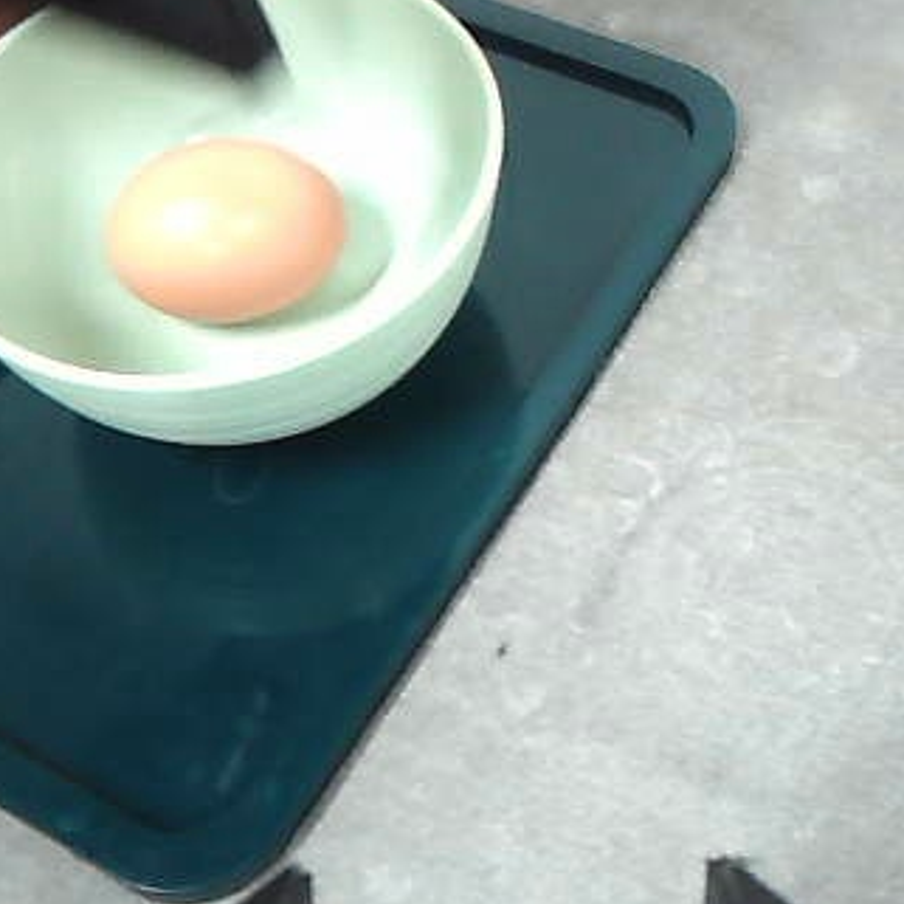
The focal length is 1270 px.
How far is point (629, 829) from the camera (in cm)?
27.5
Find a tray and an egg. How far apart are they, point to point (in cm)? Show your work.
Tray: pixel (136, 637), depth ≈ 29.9 cm
Egg: pixel (226, 235), depth ≈ 30.2 cm
Difference in the image plane ≈ 9.7 cm
Depth difference = 30.2 − 29.9 = 0.3 cm
Straight-line distance = √(difference in the image plane² + depth difference²) = √(9.7² + 0.3²) = 9.7 cm
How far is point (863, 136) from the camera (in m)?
0.36
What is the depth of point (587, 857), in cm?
27.3
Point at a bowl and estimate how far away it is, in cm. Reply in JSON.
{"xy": [381, 94], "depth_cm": 31.8}
